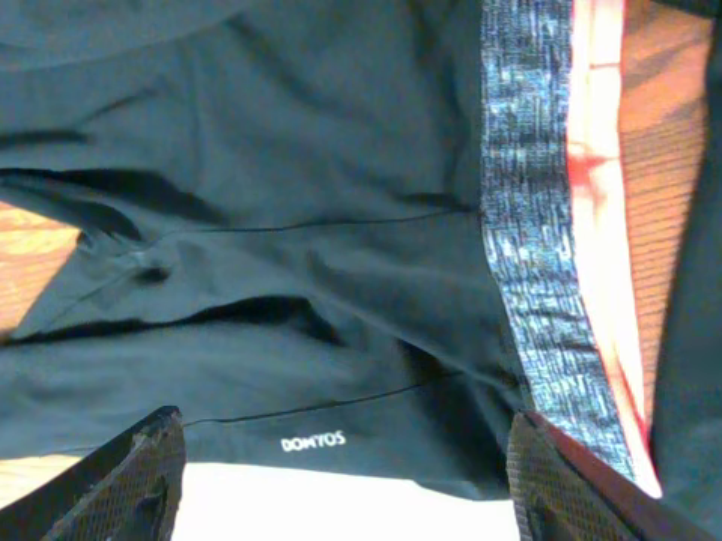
How far does point 506,477 lie from the point of view of this shot? Roughly is fine. Answer in a sentence. -> The camera is 261 mm from point 506,477.
Quick one: point 447,128 or the small white logo at 315,442, which is farther out from the camera? Tell me briefly. -> The small white logo at 315,442, I'd say.
How far apart are the small white logo at 315,442 and point 21,376 in real space, point to point? Roughly is fine. Tell me briefly. -> Looks like 220 mm.
Of point 558,84 and point 397,401, which one is farther from the camera? Answer in a sentence. -> My answer is point 397,401.
Depth to point 208,56, please. Roughly is fine. Tell me briefly. -> 247 mm, roughly.
What distance separates point 21,376 from the camera? Roughly is fine. Tell me briefly. -> 334 mm.
